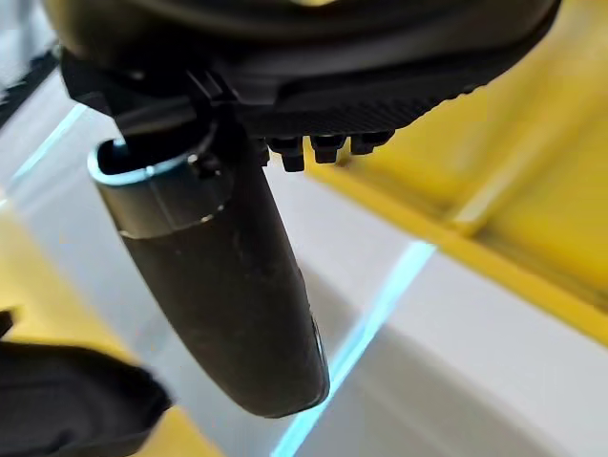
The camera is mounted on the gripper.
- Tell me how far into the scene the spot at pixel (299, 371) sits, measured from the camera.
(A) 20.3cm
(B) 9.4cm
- B
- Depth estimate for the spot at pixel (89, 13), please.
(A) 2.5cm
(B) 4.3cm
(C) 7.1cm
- B
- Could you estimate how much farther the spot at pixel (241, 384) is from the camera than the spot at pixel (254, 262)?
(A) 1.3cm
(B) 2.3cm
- B
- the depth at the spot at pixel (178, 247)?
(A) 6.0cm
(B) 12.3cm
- A
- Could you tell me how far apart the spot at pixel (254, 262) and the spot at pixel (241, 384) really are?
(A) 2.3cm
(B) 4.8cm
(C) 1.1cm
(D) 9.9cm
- B
